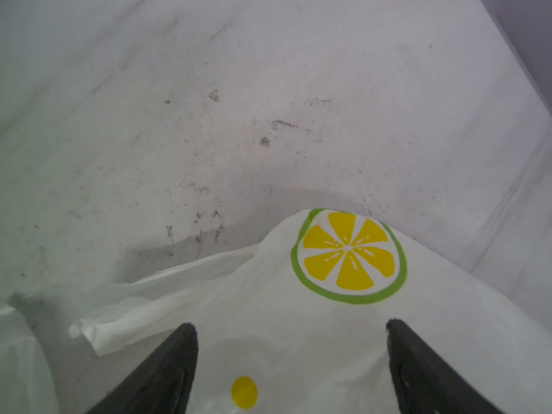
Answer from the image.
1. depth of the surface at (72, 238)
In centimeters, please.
17.2 cm.
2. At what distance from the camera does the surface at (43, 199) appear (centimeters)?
17.6 cm.
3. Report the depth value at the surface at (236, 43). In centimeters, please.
20.2 cm.
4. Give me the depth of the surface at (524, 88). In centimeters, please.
20.0 cm.
